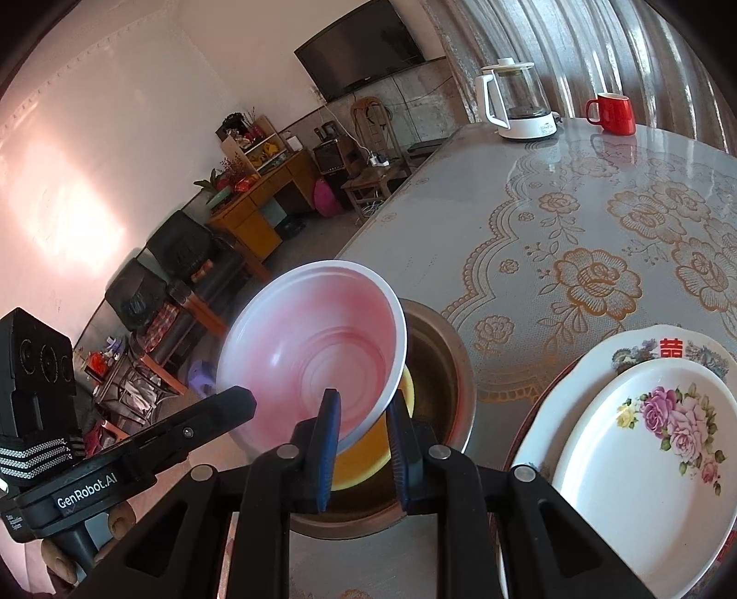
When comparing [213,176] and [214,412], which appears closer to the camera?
[214,412]

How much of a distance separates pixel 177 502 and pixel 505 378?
0.666ft

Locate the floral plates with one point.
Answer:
(645, 442)

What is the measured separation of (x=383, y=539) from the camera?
0.149 meters

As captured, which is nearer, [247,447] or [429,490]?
[429,490]

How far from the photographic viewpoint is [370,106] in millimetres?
1717

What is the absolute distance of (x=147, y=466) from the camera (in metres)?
0.074

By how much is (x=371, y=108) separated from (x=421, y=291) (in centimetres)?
215.9

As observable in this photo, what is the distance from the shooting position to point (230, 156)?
232.5 cm

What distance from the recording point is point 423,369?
18.9 cm

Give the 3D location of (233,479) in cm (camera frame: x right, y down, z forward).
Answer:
(-3.9, 4.8, 7.0)

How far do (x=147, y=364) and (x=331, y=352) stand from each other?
7.989ft

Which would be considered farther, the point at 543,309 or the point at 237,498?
the point at 543,309

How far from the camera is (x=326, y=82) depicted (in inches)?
66.12

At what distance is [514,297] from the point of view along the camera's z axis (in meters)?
0.224

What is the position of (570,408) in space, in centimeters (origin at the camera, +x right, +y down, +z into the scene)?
(11.2, 4.6, 11.7)

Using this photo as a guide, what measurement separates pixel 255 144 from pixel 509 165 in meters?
2.990

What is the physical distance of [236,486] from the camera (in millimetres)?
67
